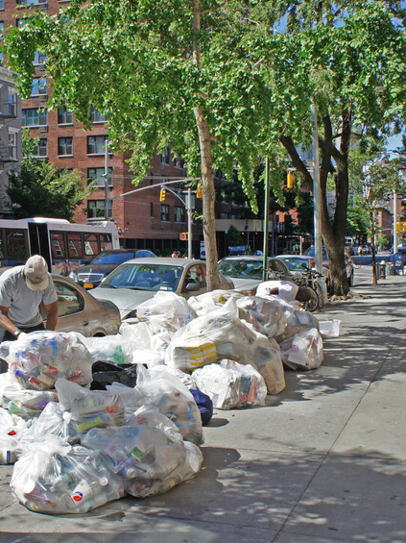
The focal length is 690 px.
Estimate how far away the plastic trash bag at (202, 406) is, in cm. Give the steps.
Edge pixels: (192, 388), (206, 425)
Actual size ≈ 37.8 cm
Apparent size = √((206 − 192)² + (425 − 388)²) = 40 px
Distance from the camera = focal length × actual size ÷ apparent size = 690 × 37.8 ÷ 40 = 652.0 cm
